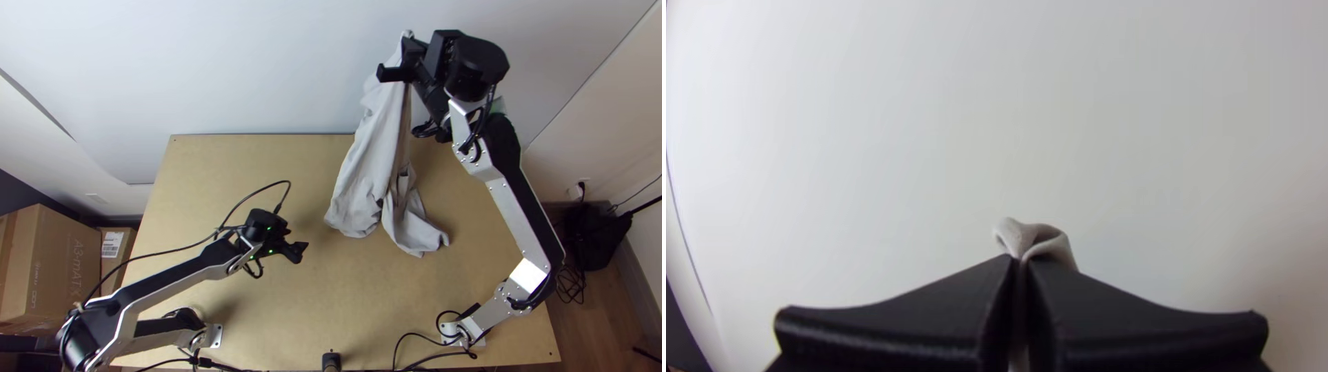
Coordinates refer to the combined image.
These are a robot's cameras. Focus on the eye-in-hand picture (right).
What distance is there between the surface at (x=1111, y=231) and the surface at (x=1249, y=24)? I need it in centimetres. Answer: Around 27.5 centimetres.
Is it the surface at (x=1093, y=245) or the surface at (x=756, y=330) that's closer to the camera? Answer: The surface at (x=1093, y=245).
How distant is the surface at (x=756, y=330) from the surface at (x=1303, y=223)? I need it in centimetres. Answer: Around 109.2 centimetres.
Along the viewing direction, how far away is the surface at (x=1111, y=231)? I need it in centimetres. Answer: Around 35.8 centimetres.
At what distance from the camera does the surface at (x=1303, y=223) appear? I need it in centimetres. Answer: Around 28.5 centimetres.
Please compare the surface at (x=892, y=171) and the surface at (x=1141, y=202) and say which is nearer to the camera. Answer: The surface at (x=1141, y=202).
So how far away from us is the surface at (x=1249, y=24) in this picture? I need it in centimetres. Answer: Around 25.6 centimetres.
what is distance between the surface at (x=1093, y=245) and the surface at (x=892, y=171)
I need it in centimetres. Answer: Around 25.6 centimetres.
